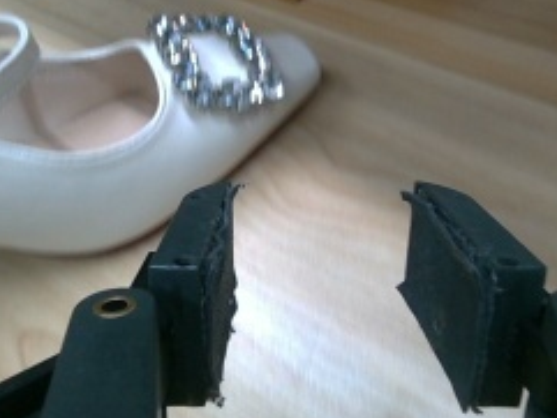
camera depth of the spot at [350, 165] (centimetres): 20
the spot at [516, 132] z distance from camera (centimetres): 20
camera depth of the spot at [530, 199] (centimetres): 18
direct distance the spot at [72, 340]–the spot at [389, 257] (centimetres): 12
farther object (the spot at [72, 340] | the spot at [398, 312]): spot at [398, 312]
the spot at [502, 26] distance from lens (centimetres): 23
